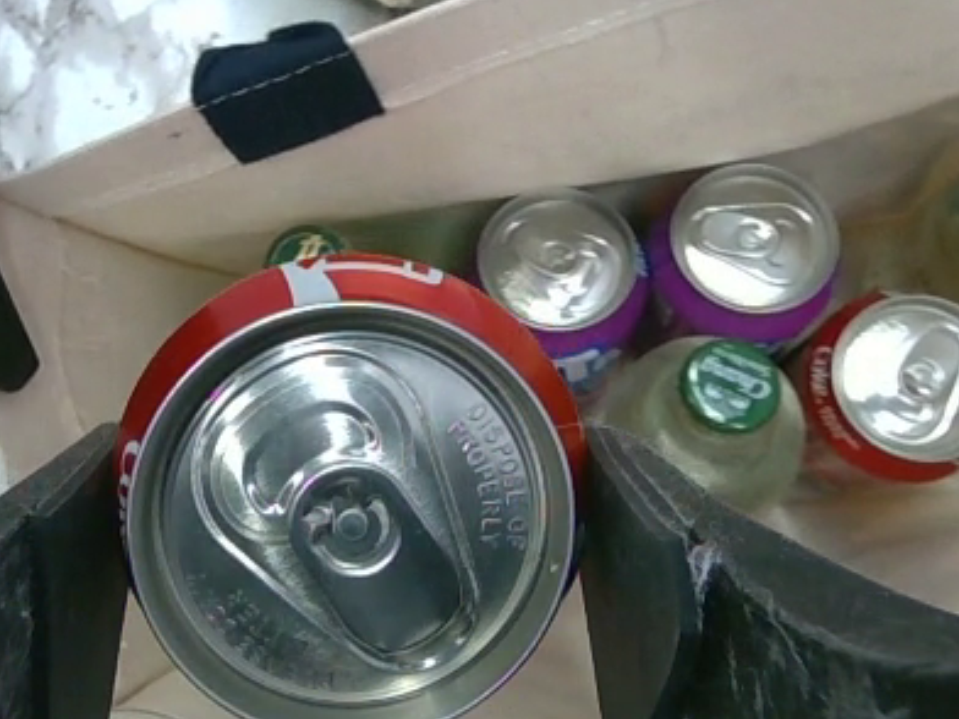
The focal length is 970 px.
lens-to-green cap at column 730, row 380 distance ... 26 centimeters
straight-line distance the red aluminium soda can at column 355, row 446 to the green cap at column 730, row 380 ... 17 centimeters
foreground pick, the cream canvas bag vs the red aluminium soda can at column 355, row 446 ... the red aluminium soda can
